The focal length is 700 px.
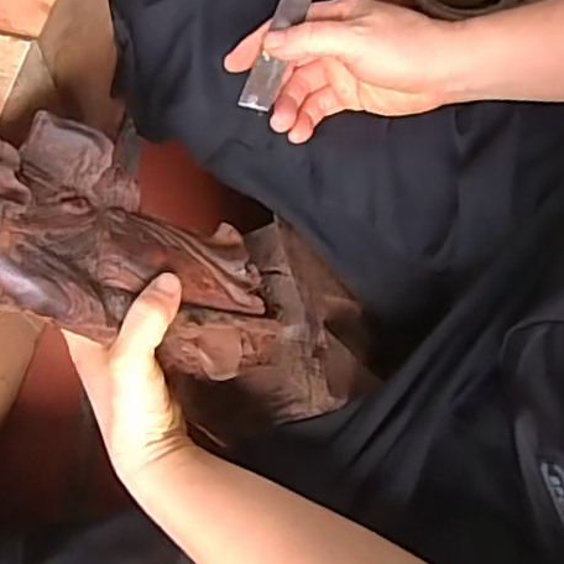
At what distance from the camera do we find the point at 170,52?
520 mm

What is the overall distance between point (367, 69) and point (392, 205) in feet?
0.304

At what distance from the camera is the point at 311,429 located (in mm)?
420

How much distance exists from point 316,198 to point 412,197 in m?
0.065

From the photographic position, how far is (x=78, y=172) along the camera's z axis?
1.251ft

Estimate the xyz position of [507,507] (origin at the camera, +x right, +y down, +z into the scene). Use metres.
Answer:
(0.111, 0.115, 0.381)

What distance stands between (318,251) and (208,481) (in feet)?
0.658

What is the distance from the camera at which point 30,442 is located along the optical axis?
520 mm

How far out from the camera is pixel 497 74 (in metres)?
0.442

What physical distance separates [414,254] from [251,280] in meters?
0.111

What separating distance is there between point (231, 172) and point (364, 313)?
0.459ft

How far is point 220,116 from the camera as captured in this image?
20.02 inches

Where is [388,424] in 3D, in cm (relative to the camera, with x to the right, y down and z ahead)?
(5.6, 8.0, 40.5)

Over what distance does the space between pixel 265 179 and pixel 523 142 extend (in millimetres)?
167

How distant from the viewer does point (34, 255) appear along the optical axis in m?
0.343

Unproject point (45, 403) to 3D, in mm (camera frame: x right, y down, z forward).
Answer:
(-195, 100, 548)

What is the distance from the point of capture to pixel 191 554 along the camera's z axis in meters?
0.363

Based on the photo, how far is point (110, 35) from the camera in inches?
20.76
